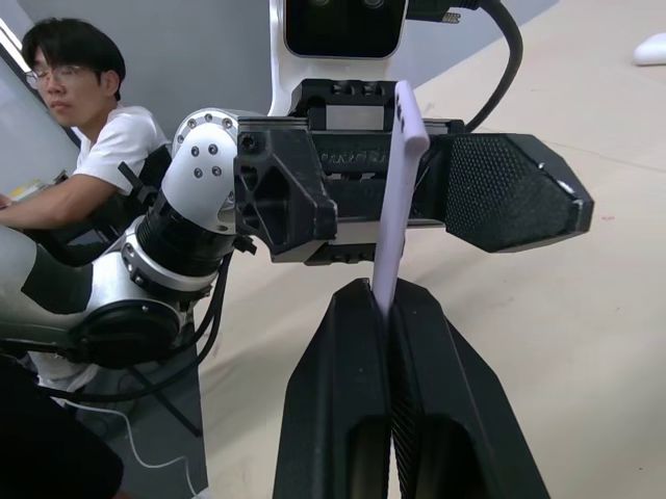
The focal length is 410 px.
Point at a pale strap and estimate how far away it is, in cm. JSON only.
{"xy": [396, 198], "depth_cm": 7.0}
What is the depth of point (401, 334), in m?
0.070
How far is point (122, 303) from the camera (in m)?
0.270
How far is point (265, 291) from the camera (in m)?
0.412
